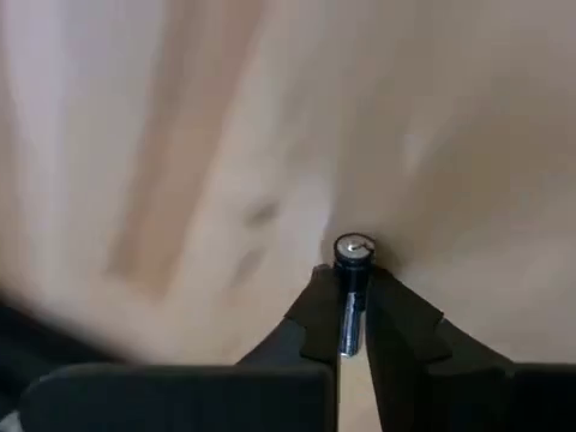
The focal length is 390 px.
In this picture, how far from the camera is the spot at (x=456, y=225)?
A) 5.3 centimeters B) 15.5 centimeters C) 9.1 centimeters D) 26.4 centimeters
=> C
What's the range from the camera to the spot at (x=216, y=42)?
A) 4.8 centimeters B) 2.8 centimeters C) 8.3 centimeters
=> C
What distance is there between the spot at (x=239, y=257) and the spot at (x=456, y=225)?
A) 6.4 centimeters B) 3.9 centimeters
=> A
Estimate depth: the spot at (x=78, y=109).
A) 20.8 centimeters B) 10.6 centimeters C) 5.4 centimeters D) 40.6 centimeters
=> B
What is the distance between the camera and the spot at (x=239, y=257)?
A) 12.2 centimeters B) 25.3 centimeters
=> A
Estimate depth: the spot at (x=443, y=210).
A) 21.6 centimeters B) 9.0 centimeters C) 13.9 centimeters
=> B
Where along the depth axis is the spot at (x=367, y=101), counting from the camera?
A) 8.0 centimeters B) 16.3 centimeters
=> A
Guess how far the spot at (x=192, y=311) is from the lens.
A) 21.5 centimeters B) 14.8 centimeters C) 10.2 centimeters
=> B
